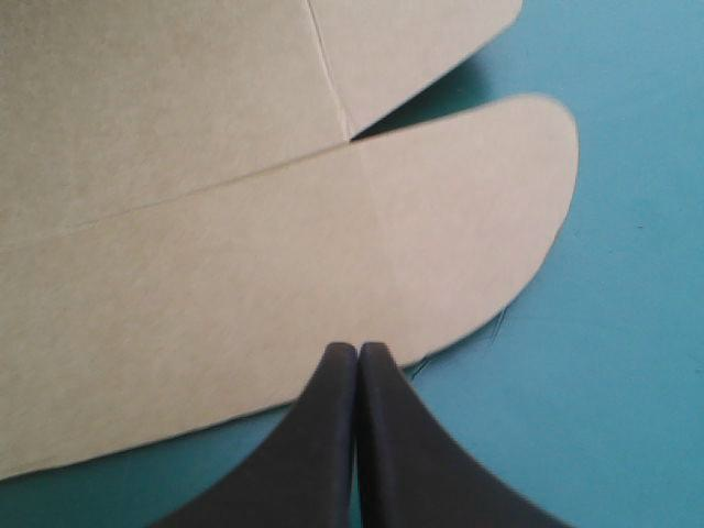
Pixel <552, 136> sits two hundred fifty-nine millimetres from the camera.
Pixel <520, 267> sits two hundred thirty-four millimetres from the camera.
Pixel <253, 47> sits two hundred eighty-two millimetres from the camera.
